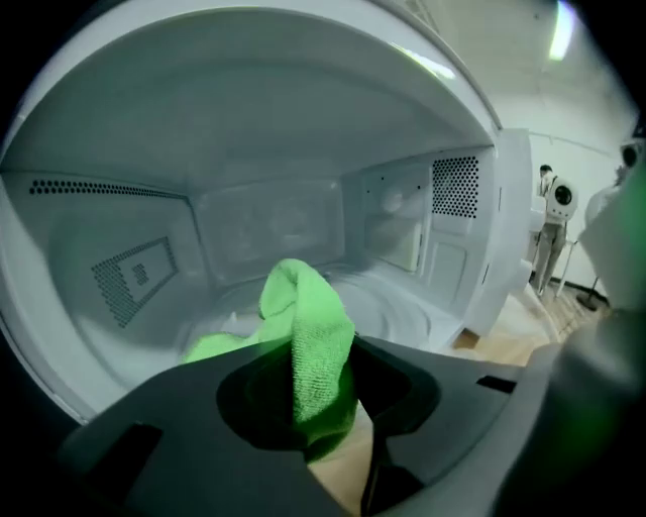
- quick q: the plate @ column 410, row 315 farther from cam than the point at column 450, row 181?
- yes
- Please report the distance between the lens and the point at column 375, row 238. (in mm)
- 248 mm
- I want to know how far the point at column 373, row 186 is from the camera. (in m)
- 0.221 m
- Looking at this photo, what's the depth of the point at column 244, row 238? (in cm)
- 25.8 cm
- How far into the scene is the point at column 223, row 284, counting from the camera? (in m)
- 0.258 m
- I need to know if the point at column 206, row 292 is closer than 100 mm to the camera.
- no
